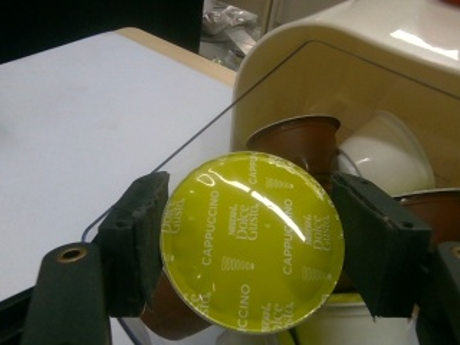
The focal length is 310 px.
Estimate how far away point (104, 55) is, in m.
0.500
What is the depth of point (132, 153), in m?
0.354
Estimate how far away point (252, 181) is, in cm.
9.1
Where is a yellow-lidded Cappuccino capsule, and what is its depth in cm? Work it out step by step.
Position in the image: (252, 240)
Edge pixels: (186, 177), (317, 308)
Span in the image = sqrt((317 - 186)**2 + (308 - 177)**2) = 185 px
Actual span ~ 5.1 cm
Distance from the camera = focal length * actual span / span in the image = 310 * 5.1 / 185 = 8.5 cm
